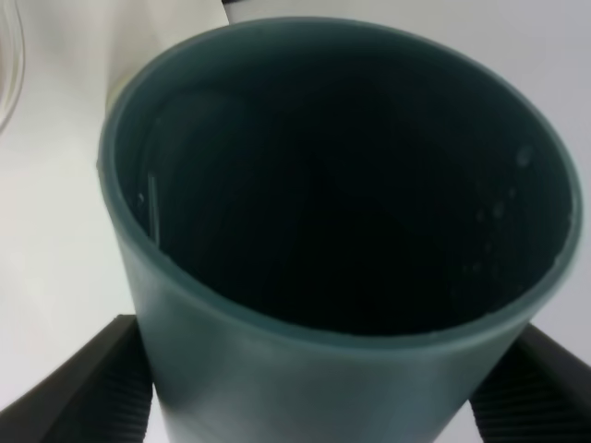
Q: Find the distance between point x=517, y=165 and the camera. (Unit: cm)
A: Approximately 10.2 centimetres
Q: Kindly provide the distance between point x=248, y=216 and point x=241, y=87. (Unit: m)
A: Approximately 0.040 metres
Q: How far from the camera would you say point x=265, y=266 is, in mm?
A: Approximately 161 millimetres
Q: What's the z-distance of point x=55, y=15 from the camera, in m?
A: Approximately 0.242 metres
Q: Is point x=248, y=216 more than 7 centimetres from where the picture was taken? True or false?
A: True
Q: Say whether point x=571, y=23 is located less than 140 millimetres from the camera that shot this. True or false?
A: False
